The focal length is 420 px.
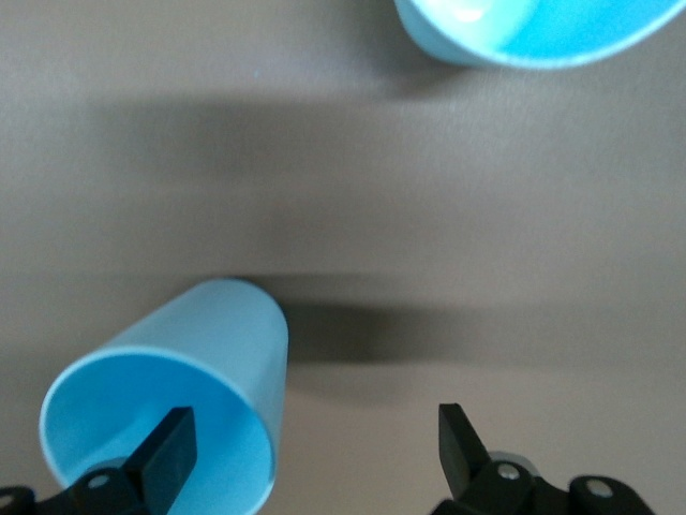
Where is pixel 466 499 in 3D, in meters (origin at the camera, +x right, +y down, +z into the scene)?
(0.027, 0.053, 0.091)

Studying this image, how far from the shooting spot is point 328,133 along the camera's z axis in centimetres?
18.4

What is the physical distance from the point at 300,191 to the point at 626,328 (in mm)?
175

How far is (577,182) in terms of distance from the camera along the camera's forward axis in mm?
185

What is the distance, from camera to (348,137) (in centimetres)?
18.4

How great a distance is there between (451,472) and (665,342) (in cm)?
15.1

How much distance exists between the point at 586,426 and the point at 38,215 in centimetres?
30.7

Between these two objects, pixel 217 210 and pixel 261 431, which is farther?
pixel 217 210

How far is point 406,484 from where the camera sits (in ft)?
0.806

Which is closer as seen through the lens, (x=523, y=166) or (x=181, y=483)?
(x=181, y=483)

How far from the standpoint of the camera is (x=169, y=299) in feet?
0.701

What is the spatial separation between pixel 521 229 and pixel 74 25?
0.707 ft

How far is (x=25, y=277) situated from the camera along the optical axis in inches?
8.43

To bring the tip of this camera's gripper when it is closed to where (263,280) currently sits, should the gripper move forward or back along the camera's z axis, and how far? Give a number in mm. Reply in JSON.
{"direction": "forward", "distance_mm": 44}

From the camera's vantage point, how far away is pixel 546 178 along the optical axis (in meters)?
0.185

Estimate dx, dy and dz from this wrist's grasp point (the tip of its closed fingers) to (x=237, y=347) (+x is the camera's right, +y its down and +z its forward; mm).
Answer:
(-29, -28, -12)

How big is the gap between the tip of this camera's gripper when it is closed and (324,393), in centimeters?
6.5

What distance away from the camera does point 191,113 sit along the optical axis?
0.184m

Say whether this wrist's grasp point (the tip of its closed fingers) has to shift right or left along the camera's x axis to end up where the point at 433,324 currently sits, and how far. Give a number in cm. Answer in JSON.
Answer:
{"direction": "right", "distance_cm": 5.5}

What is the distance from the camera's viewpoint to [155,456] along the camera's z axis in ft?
0.389

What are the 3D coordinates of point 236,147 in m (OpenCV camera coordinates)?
(-0.050, -0.051, 0.188)

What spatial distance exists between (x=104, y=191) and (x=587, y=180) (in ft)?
0.736

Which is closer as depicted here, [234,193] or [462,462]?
[462,462]

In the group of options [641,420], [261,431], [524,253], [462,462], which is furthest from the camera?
[641,420]

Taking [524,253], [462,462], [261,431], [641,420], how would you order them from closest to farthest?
1. [462,462]
2. [261,431]
3. [524,253]
4. [641,420]

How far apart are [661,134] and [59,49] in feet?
0.861

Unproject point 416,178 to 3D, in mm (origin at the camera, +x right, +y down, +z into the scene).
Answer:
(32, -36, 188)
